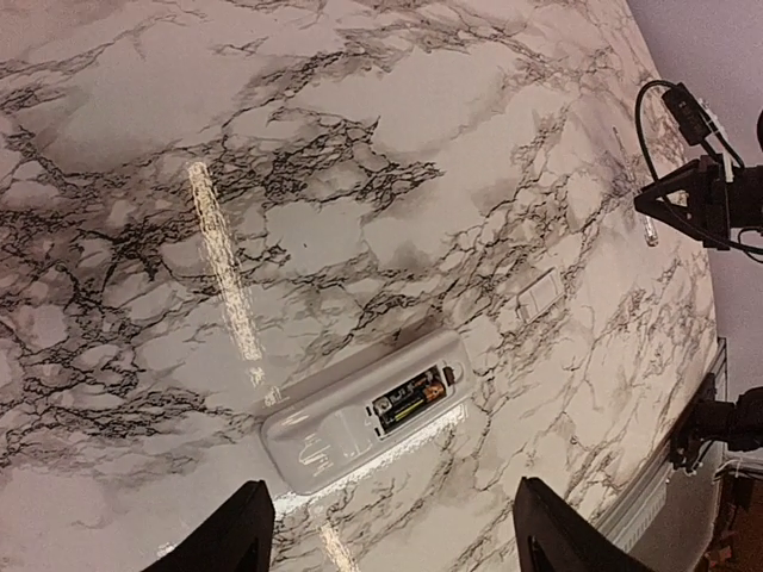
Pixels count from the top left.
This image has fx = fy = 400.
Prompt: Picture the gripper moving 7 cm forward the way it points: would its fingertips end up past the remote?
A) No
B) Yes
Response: A

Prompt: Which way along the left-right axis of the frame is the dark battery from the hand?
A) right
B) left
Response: A

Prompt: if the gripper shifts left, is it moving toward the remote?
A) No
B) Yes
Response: B

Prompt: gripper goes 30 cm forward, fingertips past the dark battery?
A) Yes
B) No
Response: A

